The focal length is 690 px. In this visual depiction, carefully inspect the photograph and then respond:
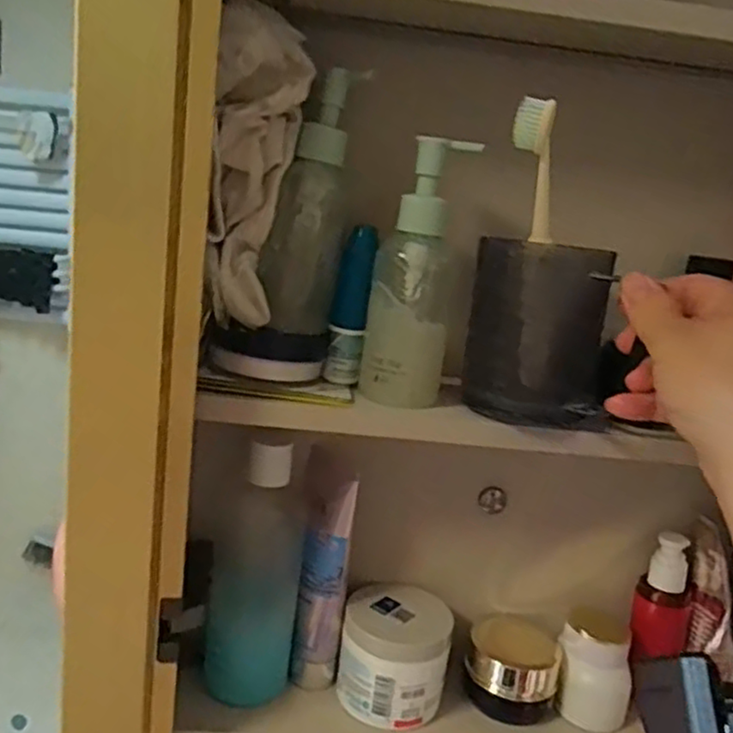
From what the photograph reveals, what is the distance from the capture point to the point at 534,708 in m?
0.47

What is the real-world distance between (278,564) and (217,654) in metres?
0.07

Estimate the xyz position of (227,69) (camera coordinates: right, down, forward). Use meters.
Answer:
(-0.071, -0.152, 0.352)

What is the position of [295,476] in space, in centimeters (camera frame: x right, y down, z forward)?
(-4.8, 7.5, 46.6)

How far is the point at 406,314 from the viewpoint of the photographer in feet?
1.29

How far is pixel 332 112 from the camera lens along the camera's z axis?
399 millimetres

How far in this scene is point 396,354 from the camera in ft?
1.29

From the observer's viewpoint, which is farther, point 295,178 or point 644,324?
point 295,178

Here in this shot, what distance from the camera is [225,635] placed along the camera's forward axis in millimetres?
456

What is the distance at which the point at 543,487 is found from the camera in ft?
1.64

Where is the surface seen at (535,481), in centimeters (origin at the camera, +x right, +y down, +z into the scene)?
(12.2, 8.3, 49.8)

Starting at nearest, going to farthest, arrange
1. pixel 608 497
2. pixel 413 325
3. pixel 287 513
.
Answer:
1. pixel 413 325
2. pixel 287 513
3. pixel 608 497

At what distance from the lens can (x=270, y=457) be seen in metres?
0.43

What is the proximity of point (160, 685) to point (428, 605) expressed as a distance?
17.6cm

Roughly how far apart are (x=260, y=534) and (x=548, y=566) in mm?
212

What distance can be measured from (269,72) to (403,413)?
202mm

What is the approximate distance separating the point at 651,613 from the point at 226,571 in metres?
0.30

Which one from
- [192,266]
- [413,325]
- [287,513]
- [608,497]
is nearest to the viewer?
[192,266]

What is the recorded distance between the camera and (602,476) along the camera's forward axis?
50.0 cm

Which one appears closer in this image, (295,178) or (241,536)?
(295,178)

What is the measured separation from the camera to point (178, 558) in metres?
0.37

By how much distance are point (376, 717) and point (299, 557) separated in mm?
114

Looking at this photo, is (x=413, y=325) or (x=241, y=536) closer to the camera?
(x=413, y=325)
